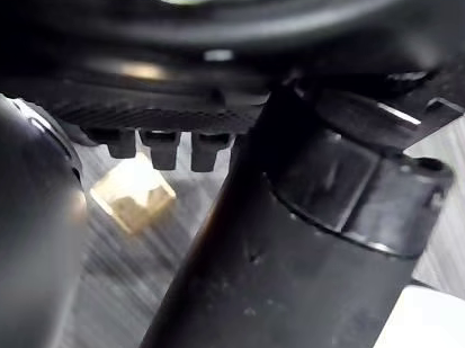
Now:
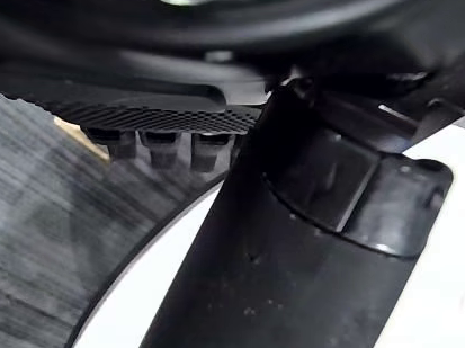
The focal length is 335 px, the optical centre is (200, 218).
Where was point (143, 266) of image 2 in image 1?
out of view
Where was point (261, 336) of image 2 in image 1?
moved
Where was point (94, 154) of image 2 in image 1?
[115, 223]
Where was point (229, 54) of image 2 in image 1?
on the gripper
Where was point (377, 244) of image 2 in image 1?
moved
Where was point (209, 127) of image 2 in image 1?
on the gripper
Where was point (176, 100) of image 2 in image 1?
on the gripper
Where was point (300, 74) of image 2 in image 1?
on the gripper
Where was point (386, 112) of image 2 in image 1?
on the gripper
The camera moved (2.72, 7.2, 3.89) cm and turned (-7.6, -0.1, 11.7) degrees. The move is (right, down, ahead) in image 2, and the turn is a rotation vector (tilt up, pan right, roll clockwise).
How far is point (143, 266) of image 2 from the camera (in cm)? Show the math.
Same point in image 1: out of view, so can't triangulate
Depth by eye ≈ 29.3 cm
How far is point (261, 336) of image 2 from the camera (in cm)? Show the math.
Same point in image 1: it moved, so can't triangulate
Depth by eye ≈ 6.0 cm
